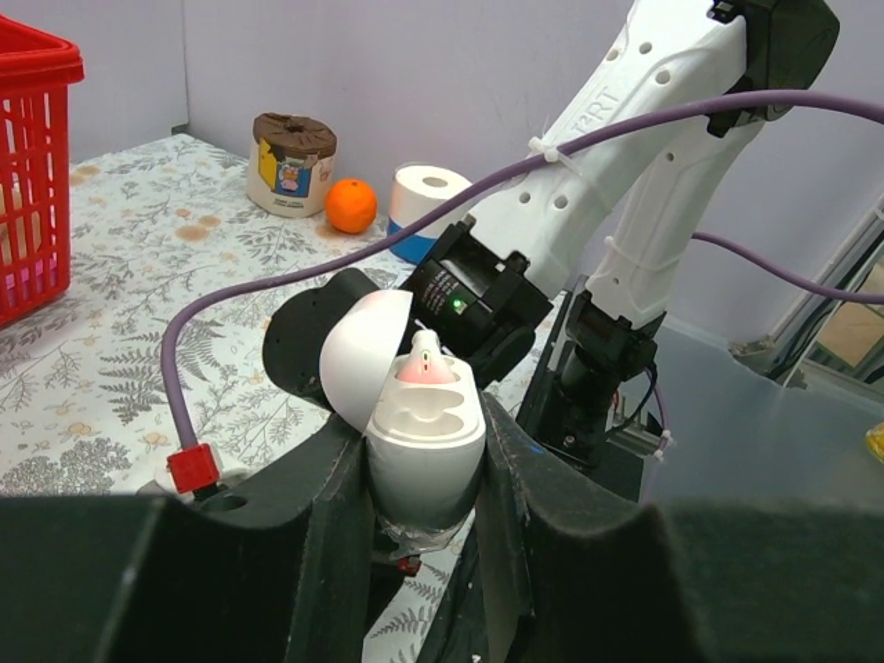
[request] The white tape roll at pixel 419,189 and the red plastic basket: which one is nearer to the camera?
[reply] the red plastic basket
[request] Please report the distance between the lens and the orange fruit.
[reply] approx. 0.754 meters
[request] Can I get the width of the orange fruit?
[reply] approx. 0.072 meters
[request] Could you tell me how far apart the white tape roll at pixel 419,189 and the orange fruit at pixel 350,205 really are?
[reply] approx. 0.105 meters
